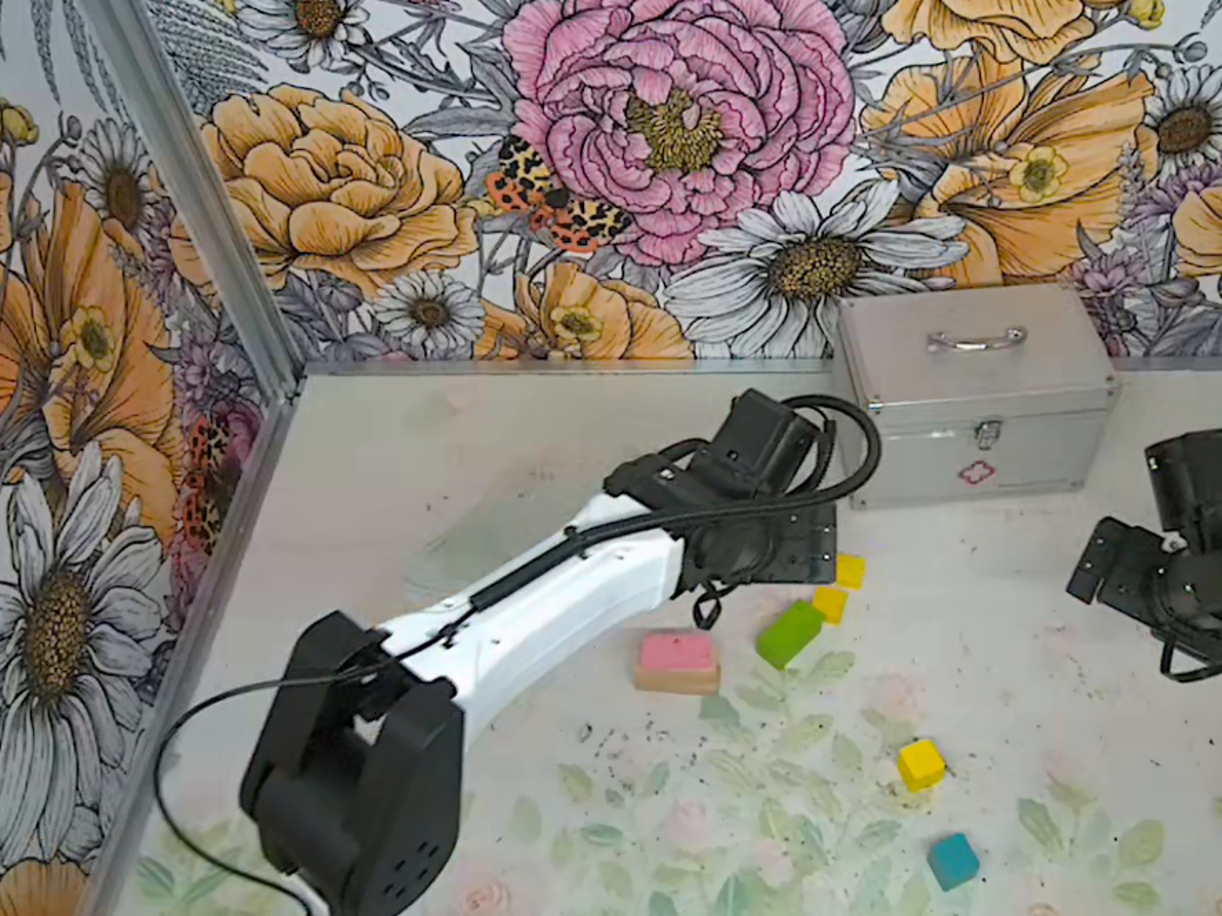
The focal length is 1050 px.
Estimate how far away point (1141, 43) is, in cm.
98.0
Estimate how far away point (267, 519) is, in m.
1.119
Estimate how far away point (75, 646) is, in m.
0.890
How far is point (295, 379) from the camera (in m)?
1.255
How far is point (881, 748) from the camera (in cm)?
93.7
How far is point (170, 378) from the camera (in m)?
1.048
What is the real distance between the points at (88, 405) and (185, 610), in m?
0.259
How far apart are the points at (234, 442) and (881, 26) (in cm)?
82.2
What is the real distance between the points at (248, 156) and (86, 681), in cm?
52.5
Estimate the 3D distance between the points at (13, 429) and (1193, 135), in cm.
108.8
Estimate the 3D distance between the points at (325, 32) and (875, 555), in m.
0.721
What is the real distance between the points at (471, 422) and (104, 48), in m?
0.488
